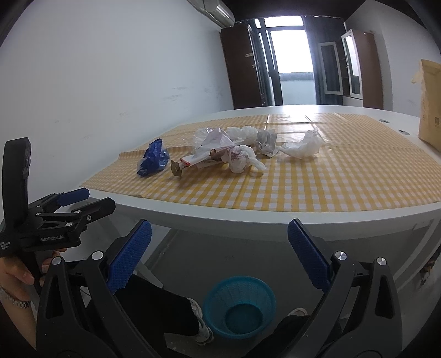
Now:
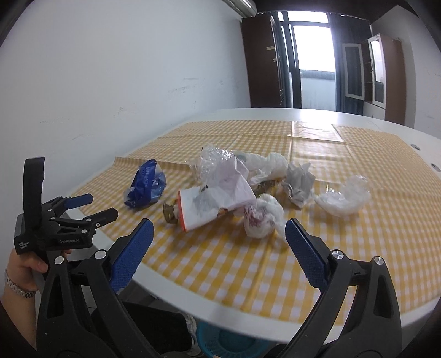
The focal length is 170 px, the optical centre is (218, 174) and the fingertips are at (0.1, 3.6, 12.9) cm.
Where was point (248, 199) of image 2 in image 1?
[229, 145]
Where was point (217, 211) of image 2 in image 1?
[209, 151]
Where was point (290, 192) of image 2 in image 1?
[260, 146]
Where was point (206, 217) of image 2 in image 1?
[202, 156]
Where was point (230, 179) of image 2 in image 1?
[216, 138]
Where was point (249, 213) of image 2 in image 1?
[230, 151]
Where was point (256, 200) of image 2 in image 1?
[235, 146]
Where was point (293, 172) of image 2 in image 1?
[261, 134]
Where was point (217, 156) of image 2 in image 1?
[206, 133]
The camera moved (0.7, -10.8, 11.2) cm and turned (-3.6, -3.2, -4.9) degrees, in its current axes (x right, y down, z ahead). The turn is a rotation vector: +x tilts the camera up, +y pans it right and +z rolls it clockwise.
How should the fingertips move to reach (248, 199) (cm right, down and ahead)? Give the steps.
Match in image 1: (229, 145)
Lens distortion: small
With the camera's turn undone = (229, 145) rotated by (3.6, 3.2, 4.9) degrees = (242, 135)
Disparity in y = 135 − 199 = -64 px
Pixels from centre = 135 − 174 = -39 px
Depth = (focal length × move down − pixels from centre × move ahead) / disparity = (170 × (-10.8) − (-39) × 11.2) / (-64) = (-1836 − (-436.8)) / (-64) = -1399.2 / (-64) = 21.9 cm
Right of the camera = (x − centre x) × depth / focal length = (248 − 218) × 21.9 / 170 = 3.9 cm
Down from the camera = (y − centre y) × depth / focal length = (199 − 174) × 21.9 / 170 = 3.2 cm
Offset = (right, down, depth) − fingertips = (3.9, 3.2, 21.9) − (0.1, 3.6, 12.9) = (3.8, -0.4, 9.0) cm
Between the fingers? no
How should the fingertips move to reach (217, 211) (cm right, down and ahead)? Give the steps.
Match in image 1: (209, 151)
Lens distortion: small
With the camera's turn undone = (209, 151) rotated by (3.6, 3.2, 4.9) degrees = (221, 140)
Disparity in y = 140 − 211 = -71 px
Pixels from centre = 140 − 174 = -34 px
Depth = (focal length × move down − pixels from centre × move ahead) / disparity = (170 × (-10.8) − (-34) × 11.2) / (-71) = (-1836 − (-380.8)) / (-71) = -1455.2 / (-71) = 20.5 cm
Right of the camera = (x − centre x) × depth / focal length = (217 − 218) × 20.5 / 170 = -0.1 cm
Down from the camera = (y − centre y) × depth / focal length = (211 − 174) × 20.5 / 170 = 4.5 cm
Offset = (right, down, depth) − fingertips = (-0.1, 4.5, 20.5) − (0.1, 3.6, 12.9) = (-0.2, 0.9, 7.6) cm
Between the fingers? no
